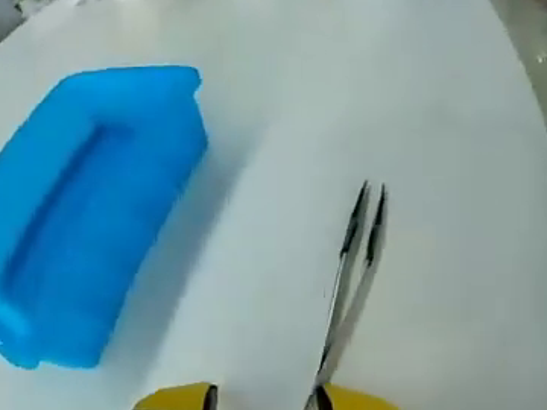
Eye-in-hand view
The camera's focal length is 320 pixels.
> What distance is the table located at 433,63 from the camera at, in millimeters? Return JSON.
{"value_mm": 244}
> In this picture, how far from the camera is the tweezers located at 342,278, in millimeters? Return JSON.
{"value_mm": 147}
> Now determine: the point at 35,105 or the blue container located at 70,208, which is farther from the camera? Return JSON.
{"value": "point at 35,105"}
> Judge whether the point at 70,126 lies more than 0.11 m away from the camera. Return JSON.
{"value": true}
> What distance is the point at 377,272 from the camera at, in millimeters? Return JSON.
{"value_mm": 147}
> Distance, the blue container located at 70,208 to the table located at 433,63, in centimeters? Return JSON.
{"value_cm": 31.3}
